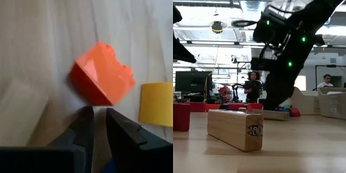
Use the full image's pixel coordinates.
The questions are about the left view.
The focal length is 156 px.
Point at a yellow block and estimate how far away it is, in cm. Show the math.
Position in the image: (166, 104)
Opposite edges: (165, 125), (169, 82)
Apparent span = sqrt((169 - 165)^2 + (125 - 82)^2) = 43 px
Actual span ≈ 2.9 cm
Distance from the camera = focal length * actual span / apparent span = 156 * 2.9 / 43 = 10.5 cm
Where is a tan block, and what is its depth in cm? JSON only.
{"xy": [11, 119], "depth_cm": 10.2}
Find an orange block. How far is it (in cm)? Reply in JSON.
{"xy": [102, 79], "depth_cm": 8.4}
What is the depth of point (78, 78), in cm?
9.7
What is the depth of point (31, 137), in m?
0.10
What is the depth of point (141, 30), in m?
0.13
